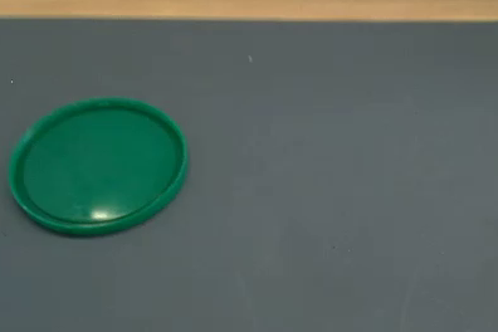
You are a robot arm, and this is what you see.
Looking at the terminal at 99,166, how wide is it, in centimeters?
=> Approximately 8.8cm.
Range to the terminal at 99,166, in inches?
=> It's 15.4in away.
